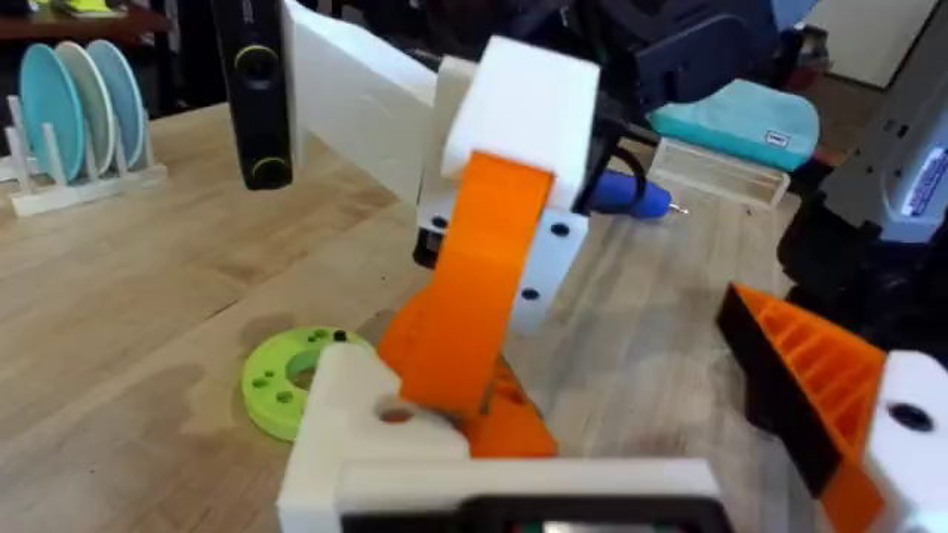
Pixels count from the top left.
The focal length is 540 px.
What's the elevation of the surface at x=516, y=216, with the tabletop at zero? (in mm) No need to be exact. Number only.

234

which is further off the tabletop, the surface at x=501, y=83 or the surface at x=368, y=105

surface at x=501, y=83

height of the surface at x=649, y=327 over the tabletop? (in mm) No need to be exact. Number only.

0

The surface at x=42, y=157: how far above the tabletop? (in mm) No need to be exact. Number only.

34

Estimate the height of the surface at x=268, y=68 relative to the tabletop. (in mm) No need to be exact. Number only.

206

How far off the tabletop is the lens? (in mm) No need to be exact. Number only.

286

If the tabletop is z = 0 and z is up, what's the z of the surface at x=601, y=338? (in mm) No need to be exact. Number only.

0

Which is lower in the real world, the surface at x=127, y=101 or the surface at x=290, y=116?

surface at x=127, y=101

